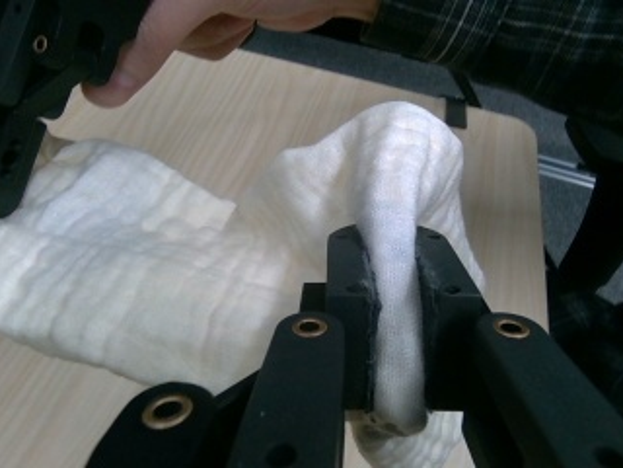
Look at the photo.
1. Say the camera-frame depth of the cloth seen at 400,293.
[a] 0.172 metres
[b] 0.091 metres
b
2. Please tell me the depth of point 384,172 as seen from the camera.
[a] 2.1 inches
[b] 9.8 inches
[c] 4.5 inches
c
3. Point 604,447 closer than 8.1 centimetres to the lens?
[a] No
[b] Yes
b
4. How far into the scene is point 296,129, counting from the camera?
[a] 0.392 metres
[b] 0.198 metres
a
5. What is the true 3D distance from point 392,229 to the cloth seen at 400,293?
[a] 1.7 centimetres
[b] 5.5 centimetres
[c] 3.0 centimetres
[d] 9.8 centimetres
a
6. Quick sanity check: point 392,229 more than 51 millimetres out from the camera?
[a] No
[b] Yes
b
